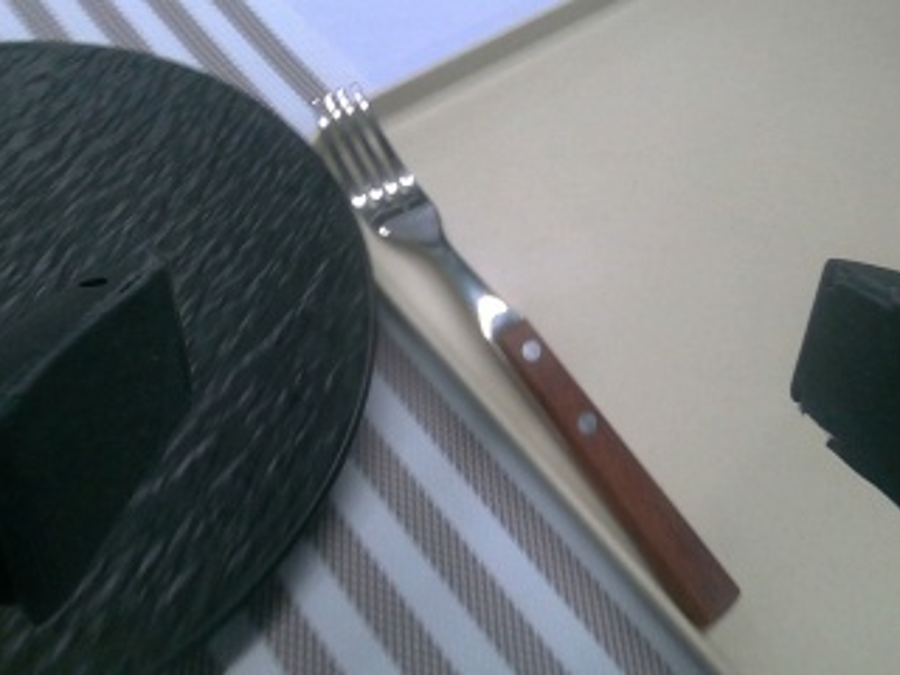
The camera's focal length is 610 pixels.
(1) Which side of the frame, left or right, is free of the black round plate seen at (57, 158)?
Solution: right
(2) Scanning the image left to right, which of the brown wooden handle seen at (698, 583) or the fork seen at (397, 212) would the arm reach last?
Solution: the brown wooden handle
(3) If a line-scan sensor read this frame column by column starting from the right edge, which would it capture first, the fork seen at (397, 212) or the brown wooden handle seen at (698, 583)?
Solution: the brown wooden handle
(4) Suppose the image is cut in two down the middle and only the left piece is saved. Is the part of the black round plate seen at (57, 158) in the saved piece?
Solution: yes
